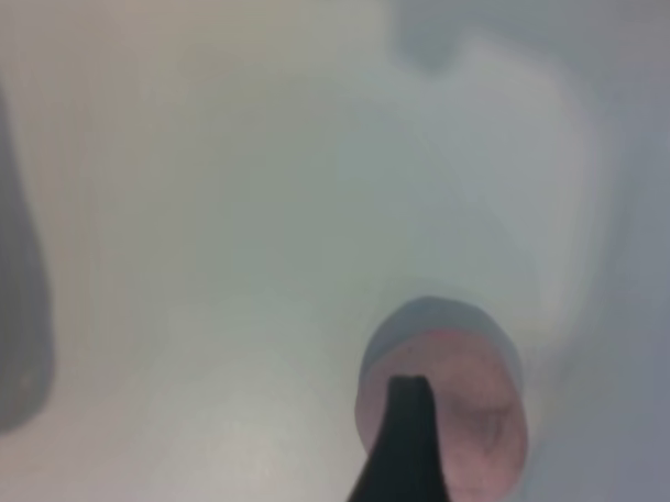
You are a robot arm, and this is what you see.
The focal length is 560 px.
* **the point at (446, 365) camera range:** 22.2 cm
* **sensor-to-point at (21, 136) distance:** 23.9 cm
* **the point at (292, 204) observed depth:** 23.9 cm
